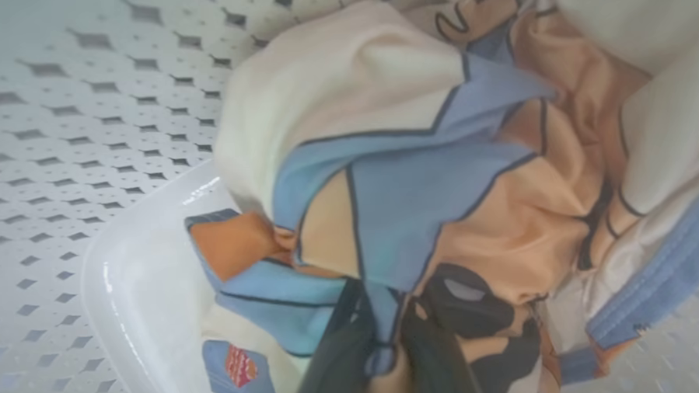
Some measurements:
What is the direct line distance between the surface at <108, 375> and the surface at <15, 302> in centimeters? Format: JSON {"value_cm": 5.5}
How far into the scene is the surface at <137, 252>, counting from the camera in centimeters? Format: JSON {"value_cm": 18.0}
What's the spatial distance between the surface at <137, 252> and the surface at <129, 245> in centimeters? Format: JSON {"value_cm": 0.5}
